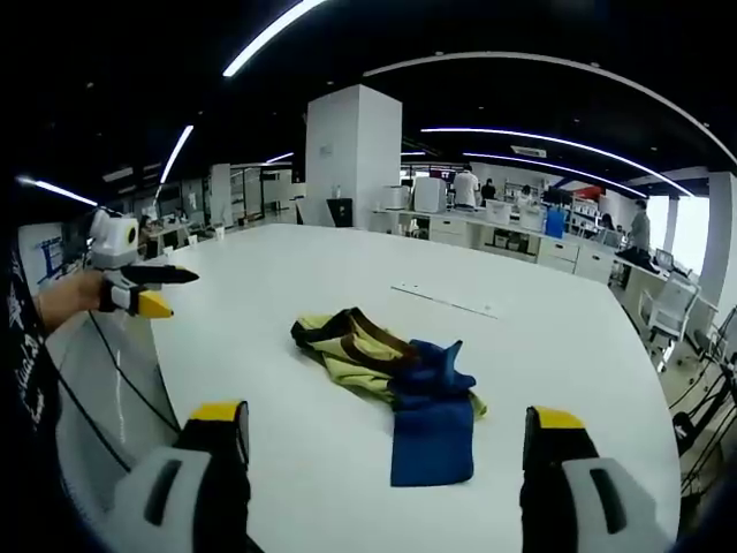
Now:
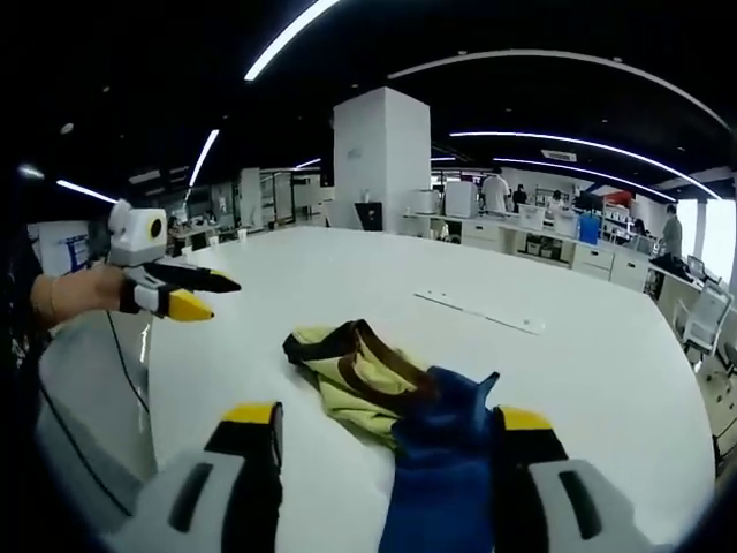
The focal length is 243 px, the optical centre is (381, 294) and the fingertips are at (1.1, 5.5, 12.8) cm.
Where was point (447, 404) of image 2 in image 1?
[426, 365]
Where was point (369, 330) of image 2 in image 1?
[361, 315]
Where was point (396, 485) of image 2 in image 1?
[396, 427]
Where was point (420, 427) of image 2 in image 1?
[409, 383]
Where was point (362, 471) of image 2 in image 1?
[368, 420]
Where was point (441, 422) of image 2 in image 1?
[423, 378]
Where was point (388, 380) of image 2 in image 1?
[381, 351]
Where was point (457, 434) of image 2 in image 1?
[436, 387]
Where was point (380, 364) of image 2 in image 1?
[373, 340]
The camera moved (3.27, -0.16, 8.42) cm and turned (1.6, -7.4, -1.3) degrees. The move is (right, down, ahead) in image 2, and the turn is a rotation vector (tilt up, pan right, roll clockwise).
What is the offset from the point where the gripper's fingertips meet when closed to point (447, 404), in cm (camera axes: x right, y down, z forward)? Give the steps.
Same point in image 1: (426, 365)
Lens distortion: too large to triangulate
Estimated depth ≈ 20.4 cm
Right of the camera ≈ 6.1 cm
Down from the camera ≈ 10.2 cm
From the fingertips = (right, down, depth) - fingertips = (6.1, 10.2, 20.4) - (1.1, 5.5, 12.8) = (5.0, 4.7, 7.6) cm
Would the fingertips close on that exact spot? no
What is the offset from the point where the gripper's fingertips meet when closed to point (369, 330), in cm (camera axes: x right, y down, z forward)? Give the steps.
Same point in image 1: (361, 315)
Lens distortion: small
Without the rotation = (361, 315) rotated by (-1.6, 7.4, 1.3) degrees = (392, 322)
Shift in x = 392 - 369 = 23 px
Pixels from centre = 392 - 381 = 11 px
Depth = (focal length × move right - pixels from centre × move ahead) / shift = (243 × 3.27 - 11 × 8.42) / 23 = (794.61 - 92.62) / 23 = 701.99 / 23 = 30.5 cm
Right of the camera = (x - centre x) × depth / focal length = (369 - 381) × 30.5 / 243 = -1.5 cm
Down from the camera = (y - centre y) × depth / focal length = (330 - 294) × 30.5 / 243 = 4.5 cm
From the fingertips = (right, down, depth) - fingertips = (-1.5, 4.5, 30.5) - (1.1, 5.5, 12.8) = (-2.6, -1.0, 17.7) cm
Would the fingertips close on that exact spot? no
